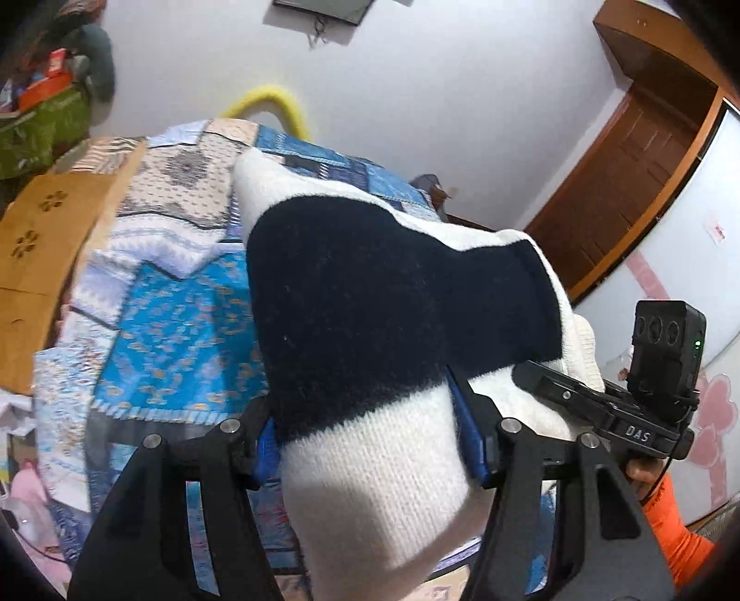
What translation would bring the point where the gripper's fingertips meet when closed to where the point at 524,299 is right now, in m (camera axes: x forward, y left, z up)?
(0.041, -0.104, 0.034)

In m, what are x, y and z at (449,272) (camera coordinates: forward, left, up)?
(0.162, -0.046, 0.015)

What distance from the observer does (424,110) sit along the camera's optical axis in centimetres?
127.9

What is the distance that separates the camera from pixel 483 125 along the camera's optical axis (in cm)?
140.8

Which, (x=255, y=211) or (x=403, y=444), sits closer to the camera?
(x=403, y=444)

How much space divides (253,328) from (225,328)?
0.032 m

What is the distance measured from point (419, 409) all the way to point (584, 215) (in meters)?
2.278

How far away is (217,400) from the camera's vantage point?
23.6 cm

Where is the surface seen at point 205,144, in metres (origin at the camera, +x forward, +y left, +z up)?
(0.461, 0.350, 0.327)

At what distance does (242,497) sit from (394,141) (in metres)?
1.654

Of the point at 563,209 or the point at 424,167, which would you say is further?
the point at 563,209

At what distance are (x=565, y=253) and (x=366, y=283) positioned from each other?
2231 millimetres

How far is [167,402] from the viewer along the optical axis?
213 mm

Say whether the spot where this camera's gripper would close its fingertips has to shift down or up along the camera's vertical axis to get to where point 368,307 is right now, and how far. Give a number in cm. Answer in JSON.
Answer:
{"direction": "up", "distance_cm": 3.2}

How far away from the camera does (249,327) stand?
29.6 cm

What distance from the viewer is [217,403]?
0.234 m

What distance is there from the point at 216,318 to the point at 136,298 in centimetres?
15.9

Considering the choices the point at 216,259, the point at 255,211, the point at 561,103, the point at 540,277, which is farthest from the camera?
the point at 561,103

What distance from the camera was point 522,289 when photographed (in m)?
0.175

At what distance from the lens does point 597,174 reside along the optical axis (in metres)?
1.472

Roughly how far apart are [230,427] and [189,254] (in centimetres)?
41.8

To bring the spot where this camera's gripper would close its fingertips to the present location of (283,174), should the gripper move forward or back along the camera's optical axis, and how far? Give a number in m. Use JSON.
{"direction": "forward", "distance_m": 0.030}

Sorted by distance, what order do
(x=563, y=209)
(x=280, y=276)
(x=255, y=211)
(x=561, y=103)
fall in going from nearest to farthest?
(x=280, y=276), (x=255, y=211), (x=561, y=103), (x=563, y=209)

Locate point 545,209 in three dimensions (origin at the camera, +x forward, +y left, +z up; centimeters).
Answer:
(195.3, -144.3, 73.9)

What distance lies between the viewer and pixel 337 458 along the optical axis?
0.075 m

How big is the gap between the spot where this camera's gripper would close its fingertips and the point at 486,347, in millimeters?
71
